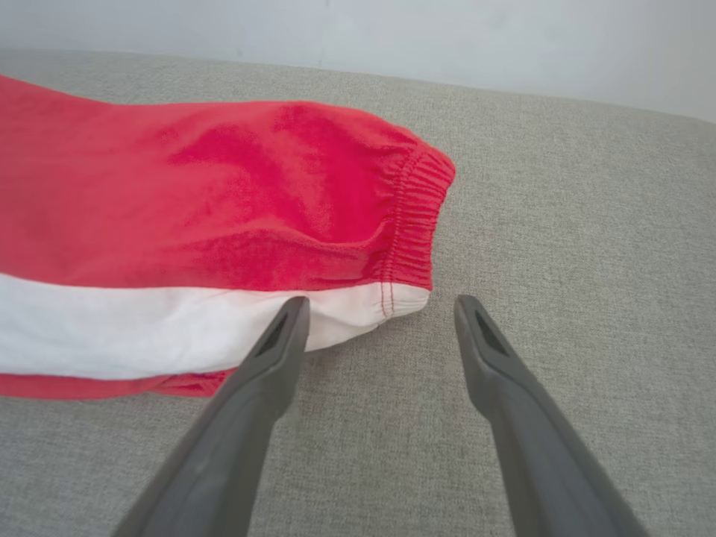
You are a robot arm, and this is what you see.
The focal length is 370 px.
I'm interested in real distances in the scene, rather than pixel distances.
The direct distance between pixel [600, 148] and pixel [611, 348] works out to 15.1 centimeters.
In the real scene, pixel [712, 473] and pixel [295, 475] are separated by 16.3 centimeters, point to point.
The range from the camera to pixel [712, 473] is 12.9 centimeters.
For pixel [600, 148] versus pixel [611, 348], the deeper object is pixel [600, 148].
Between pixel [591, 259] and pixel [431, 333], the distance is 9.7 centimeters.
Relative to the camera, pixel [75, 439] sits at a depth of 13.8 centimeters.
